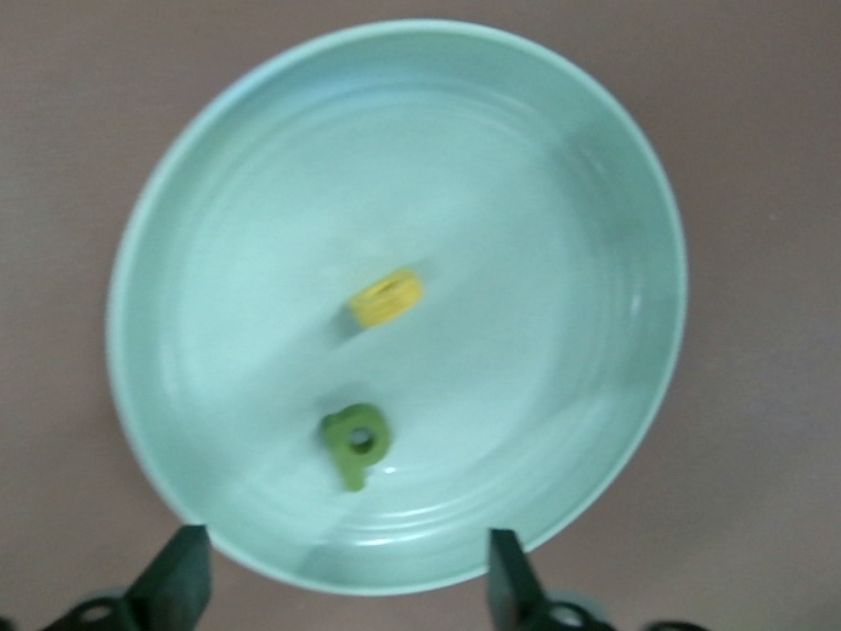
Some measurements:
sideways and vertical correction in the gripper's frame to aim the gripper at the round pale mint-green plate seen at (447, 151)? 3.1 centimetres to the right / 12.1 centimetres up
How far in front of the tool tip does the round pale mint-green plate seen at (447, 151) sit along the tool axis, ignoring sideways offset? around 3.4 centimetres
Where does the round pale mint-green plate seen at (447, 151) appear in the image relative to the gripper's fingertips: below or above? above
